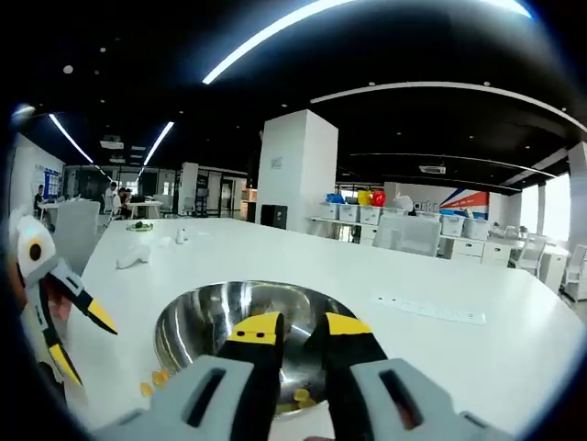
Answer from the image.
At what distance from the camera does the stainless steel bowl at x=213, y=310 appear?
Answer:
about 0.199 m
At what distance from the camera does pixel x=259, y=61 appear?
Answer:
about 1.849 m
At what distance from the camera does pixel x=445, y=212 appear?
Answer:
about 1.768 m
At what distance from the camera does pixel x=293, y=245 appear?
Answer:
about 0.936 m
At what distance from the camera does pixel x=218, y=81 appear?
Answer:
about 2.195 m
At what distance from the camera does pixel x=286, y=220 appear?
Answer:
about 2.942 m
